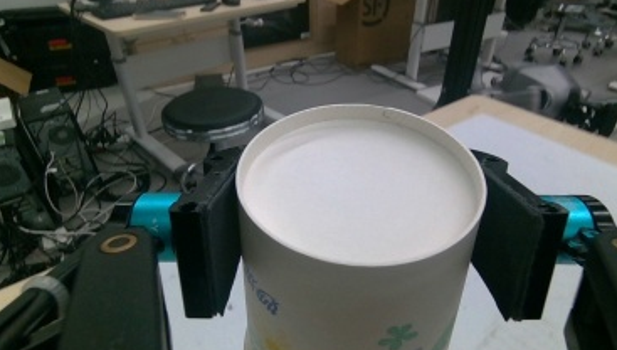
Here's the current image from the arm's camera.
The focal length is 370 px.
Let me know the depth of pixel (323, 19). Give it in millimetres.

2777mm

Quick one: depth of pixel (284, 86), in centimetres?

238cm

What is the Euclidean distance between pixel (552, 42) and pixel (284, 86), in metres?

2.20m

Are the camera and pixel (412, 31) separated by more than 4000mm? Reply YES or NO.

NO

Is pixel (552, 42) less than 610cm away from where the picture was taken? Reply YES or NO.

YES

